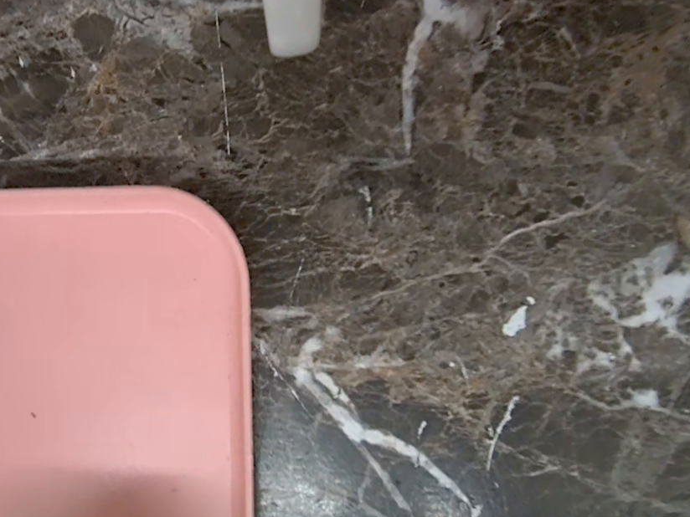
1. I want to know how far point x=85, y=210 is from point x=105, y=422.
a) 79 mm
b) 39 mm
a
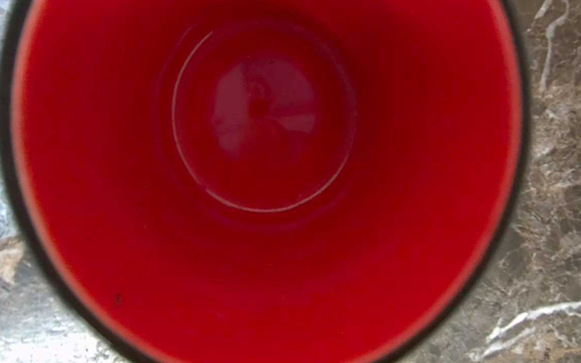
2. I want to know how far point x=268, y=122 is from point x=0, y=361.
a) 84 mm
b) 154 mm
b
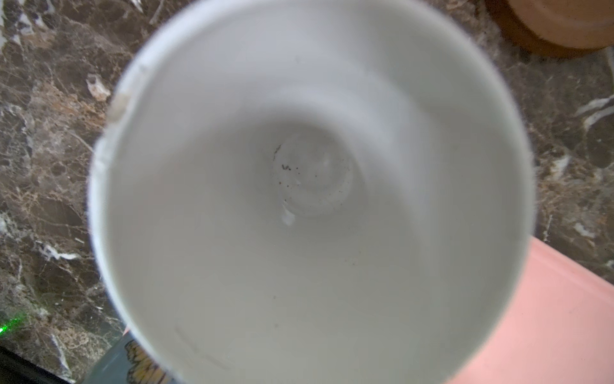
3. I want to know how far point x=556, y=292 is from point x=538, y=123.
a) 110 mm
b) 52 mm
a
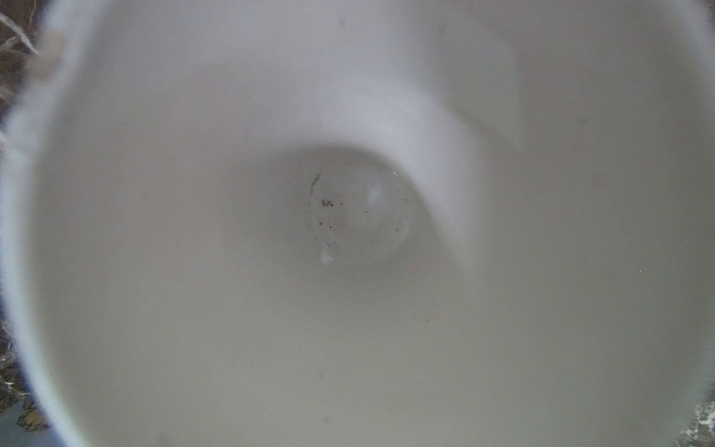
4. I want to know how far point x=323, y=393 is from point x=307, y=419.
9 mm
